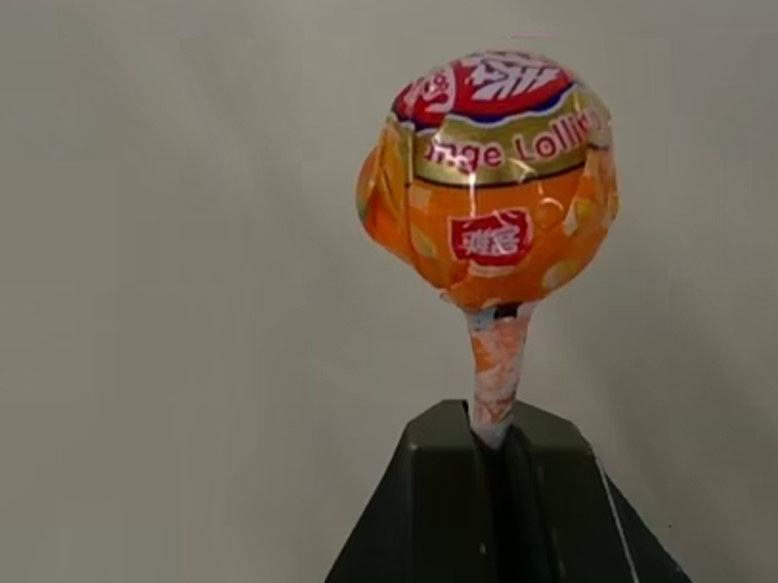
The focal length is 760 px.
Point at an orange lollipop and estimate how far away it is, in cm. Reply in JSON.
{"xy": [486, 178], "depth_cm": 7.5}
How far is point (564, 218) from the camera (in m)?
0.076
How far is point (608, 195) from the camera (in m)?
0.081
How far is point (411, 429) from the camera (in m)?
0.084
